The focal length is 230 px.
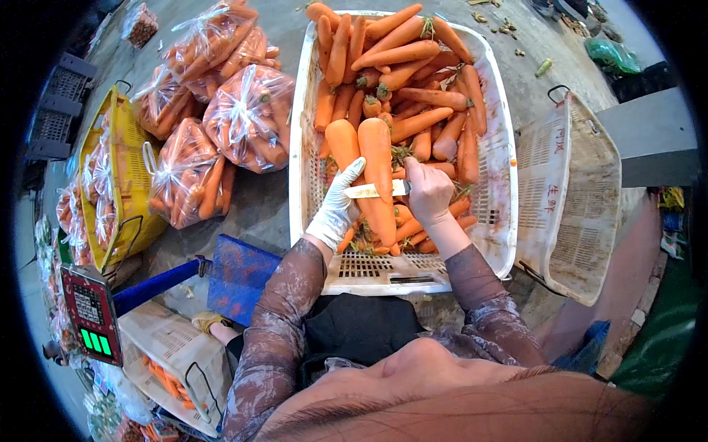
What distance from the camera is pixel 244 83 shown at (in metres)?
0.44

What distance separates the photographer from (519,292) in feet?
2.63

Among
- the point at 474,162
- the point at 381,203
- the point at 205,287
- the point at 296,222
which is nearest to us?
the point at 381,203

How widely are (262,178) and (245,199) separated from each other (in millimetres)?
96

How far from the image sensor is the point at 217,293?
2.165 feet

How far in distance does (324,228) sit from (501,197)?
1.309ft

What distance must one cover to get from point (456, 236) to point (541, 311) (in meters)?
0.92

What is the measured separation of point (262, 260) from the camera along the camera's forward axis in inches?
26.33

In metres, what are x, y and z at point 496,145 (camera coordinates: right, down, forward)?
(0.326, -0.199, 0.452)

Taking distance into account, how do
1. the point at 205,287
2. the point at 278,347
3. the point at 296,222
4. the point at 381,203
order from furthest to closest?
the point at 205,287, the point at 296,222, the point at 381,203, the point at 278,347

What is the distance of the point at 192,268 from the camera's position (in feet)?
1.95

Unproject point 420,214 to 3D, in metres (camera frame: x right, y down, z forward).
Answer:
(0.098, -0.023, 0.367)

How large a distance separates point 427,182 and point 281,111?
17.23 inches

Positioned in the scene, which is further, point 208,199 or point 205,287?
point 205,287

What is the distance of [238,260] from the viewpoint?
2.155 feet

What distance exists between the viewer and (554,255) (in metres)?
0.73

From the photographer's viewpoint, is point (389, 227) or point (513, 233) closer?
point (389, 227)

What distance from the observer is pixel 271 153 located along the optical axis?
0.56 meters

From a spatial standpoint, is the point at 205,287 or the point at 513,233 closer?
the point at 513,233

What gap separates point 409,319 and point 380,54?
55.0cm

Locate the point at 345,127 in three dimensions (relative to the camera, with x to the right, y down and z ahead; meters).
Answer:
(-0.026, -0.169, 0.355)

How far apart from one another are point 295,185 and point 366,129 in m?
0.16

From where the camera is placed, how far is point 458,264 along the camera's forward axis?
0.37 m
